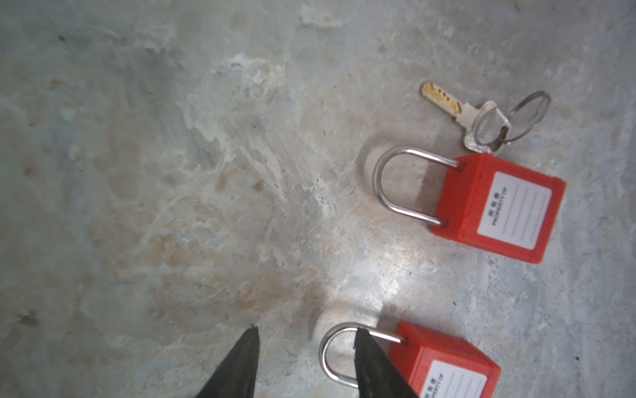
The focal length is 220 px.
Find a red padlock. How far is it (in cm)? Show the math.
Pixel: (500, 201)
Edge pixels: (375, 167), (554, 222)
Size in pixels = sqrt((554 - 375)^2 + (222 - 167)^2) = 187 px
Real size ≈ 8.5 cm
Depth = focal length * real size / size in pixels = 220 * 8.5 / 187 = 10.0 cm
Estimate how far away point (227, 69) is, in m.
0.104
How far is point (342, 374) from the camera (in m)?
0.123
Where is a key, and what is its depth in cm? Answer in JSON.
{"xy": [484, 123], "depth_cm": 11.5}
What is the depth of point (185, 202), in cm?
10.8
